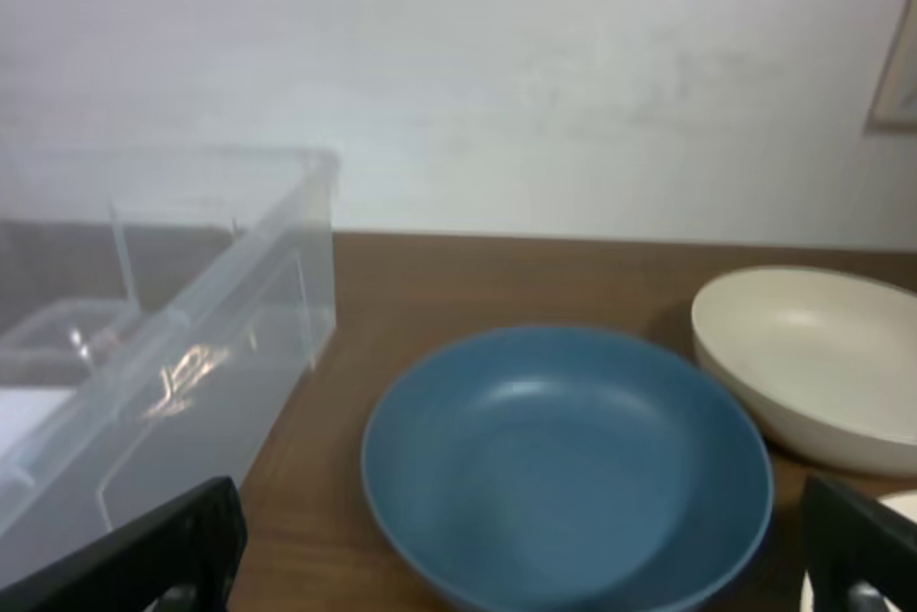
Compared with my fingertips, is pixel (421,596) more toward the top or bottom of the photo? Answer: Pixel (421,596) is closer to the bottom edge than the fingertips.
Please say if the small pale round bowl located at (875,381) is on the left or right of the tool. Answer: Right, that's it.
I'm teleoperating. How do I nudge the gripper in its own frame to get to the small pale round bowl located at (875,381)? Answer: It's 10.6 inches right, 5.8 inches down and 10.8 inches forward in the gripper's frame.
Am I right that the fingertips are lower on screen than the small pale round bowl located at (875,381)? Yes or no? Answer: Yes.
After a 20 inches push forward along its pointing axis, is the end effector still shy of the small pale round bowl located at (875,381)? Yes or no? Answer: No.
